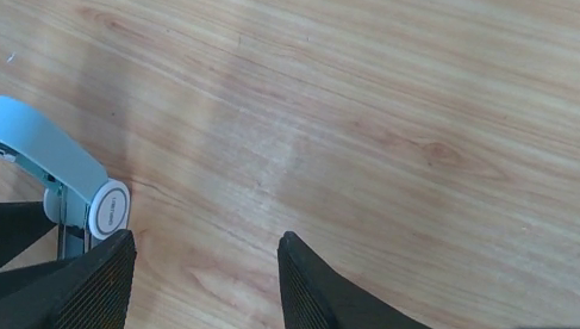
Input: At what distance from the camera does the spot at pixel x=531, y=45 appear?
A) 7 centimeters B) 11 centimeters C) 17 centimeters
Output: C
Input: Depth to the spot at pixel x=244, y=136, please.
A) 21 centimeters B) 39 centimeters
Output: A
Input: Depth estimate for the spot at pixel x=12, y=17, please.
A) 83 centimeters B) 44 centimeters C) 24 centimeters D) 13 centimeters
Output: C
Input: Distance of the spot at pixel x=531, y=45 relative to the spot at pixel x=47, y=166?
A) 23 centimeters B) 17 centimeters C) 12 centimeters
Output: B
